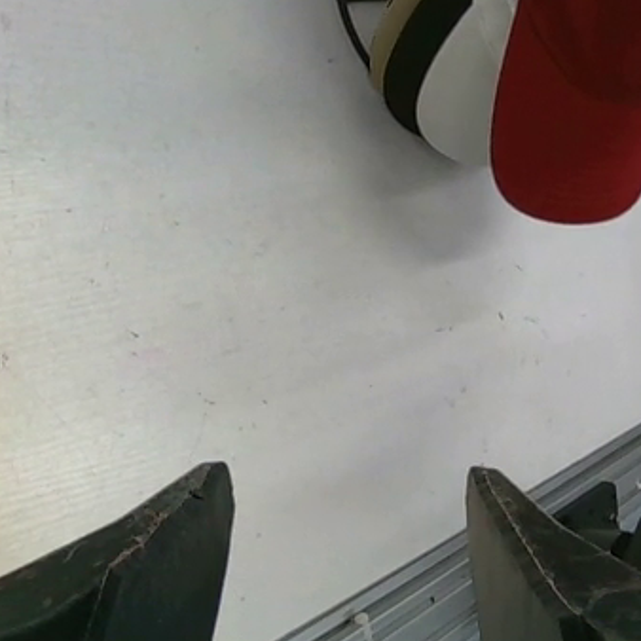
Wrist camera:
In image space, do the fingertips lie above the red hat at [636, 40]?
No.
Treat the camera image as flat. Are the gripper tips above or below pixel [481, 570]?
Above.
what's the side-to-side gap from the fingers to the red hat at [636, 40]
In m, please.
0.124 metres to the right.
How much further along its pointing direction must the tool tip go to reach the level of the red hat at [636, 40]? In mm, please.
264 millimetres.
